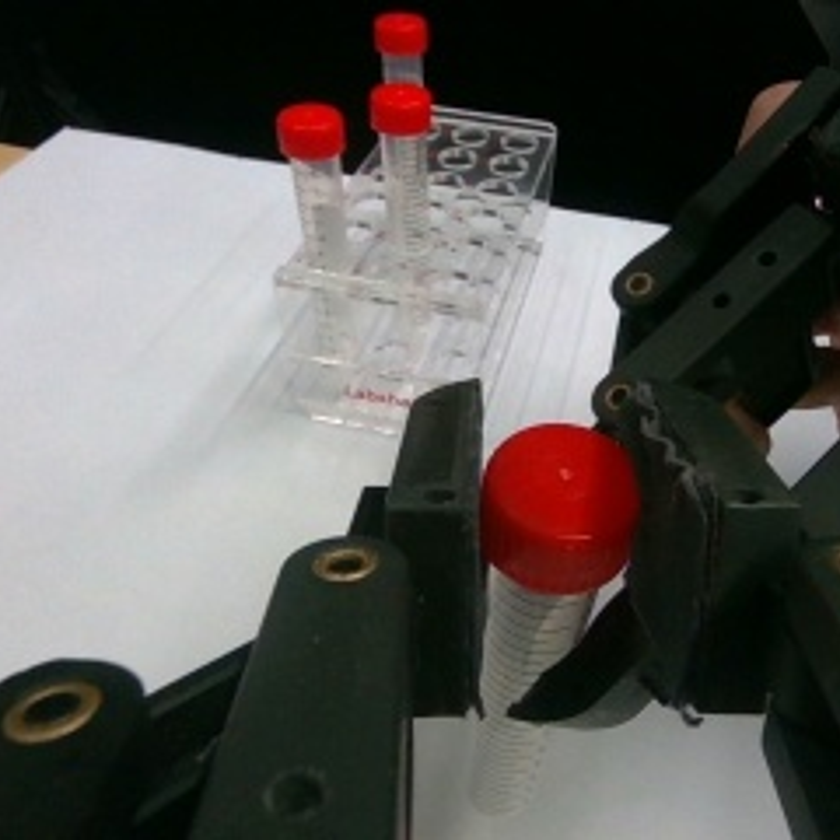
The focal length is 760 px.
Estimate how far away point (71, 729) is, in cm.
5.5
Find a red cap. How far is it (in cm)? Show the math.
Position in the image: (561, 498)
Edge pixels: (560, 425), (560, 593)
Size in pixels = 593 - 425 = 168 px
Actual size ≈ 2.1 cm
Distance = focal length * actual size / size in pixels = 760 * 2.1 / 168 = 9.5 cm
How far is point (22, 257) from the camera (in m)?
0.40
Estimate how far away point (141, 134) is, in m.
1.33
